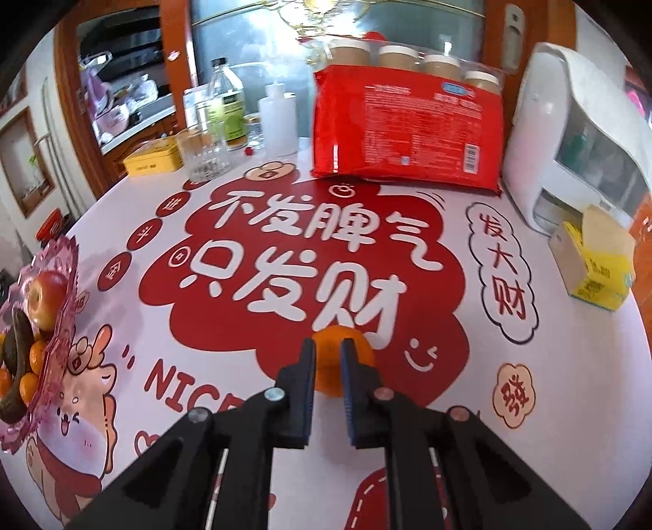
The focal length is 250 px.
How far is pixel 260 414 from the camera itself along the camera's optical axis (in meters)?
0.063

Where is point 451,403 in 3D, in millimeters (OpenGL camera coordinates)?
(89, -87, -147)

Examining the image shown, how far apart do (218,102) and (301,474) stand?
1.718 feet

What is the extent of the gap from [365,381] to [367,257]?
162 mm

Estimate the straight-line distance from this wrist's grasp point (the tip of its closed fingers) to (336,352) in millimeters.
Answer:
6

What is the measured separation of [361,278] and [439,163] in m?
0.204

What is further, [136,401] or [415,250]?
[415,250]

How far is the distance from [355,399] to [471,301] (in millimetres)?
178

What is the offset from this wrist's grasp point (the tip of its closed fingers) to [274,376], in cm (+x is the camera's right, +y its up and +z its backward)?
(-3.8, -3.1, -3.3)

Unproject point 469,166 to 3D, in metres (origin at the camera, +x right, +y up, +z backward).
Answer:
(0.197, 0.159, -0.278)

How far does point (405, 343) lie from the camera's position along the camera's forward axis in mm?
179

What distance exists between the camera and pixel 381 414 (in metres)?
0.069

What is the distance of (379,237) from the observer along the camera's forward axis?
25.2 cm

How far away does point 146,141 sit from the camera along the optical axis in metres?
0.969

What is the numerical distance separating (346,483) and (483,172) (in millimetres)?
390

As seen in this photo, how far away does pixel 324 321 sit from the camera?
0.191 m

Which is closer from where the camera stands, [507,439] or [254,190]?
[507,439]

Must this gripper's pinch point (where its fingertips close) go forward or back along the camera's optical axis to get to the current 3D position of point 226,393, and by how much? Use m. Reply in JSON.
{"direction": "forward", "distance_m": 0.024}

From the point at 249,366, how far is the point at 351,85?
313mm

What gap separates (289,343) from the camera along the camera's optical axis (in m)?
0.180

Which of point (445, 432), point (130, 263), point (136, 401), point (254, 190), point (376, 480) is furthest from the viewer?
point (254, 190)

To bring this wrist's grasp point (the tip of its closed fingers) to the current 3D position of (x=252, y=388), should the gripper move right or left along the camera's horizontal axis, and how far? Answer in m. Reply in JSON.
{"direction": "left", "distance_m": 0.053}

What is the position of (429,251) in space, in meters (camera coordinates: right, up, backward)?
(0.105, 0.030, -0.240)

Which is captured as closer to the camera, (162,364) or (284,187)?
(162,364)

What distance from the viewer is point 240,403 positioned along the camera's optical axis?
150 millimetres

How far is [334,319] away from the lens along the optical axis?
0.630ft

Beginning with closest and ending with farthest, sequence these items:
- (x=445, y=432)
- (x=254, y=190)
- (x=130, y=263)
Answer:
(x=445, y=432) < (x=130, y=263) < (x=254, y=190)
